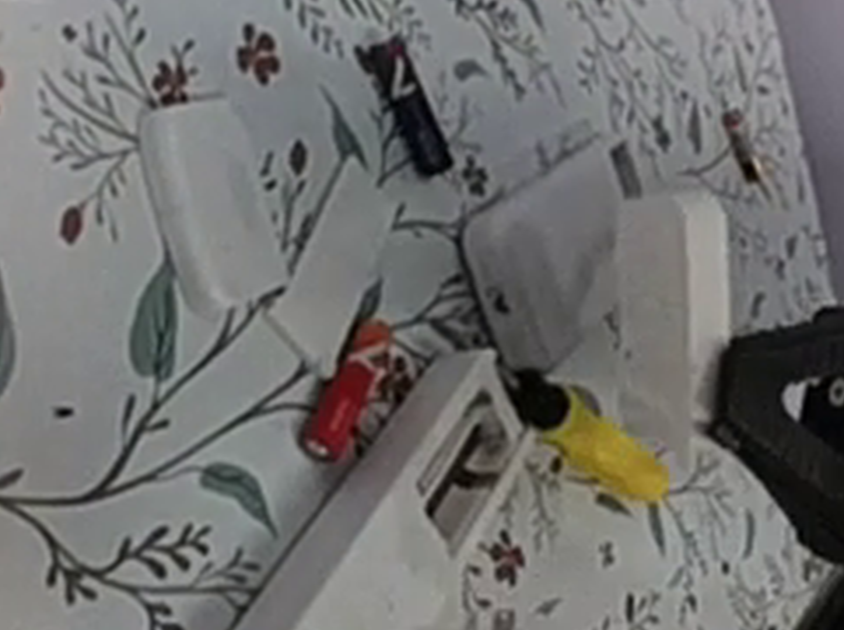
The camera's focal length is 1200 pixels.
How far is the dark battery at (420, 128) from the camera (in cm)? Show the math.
Physical size ≈ 4.3 cm
Endpoints: (379, 46), (443, 174)
Size in the image = √((443 - 379)² + (174 - 46)²) = 143 px
Distance from the camera = focal length × physical size / size in the image = 1200 × 4.3 / 143 = 36.1 cm
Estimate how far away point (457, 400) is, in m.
0.317
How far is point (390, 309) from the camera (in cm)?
33.5
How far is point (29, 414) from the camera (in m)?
0.222
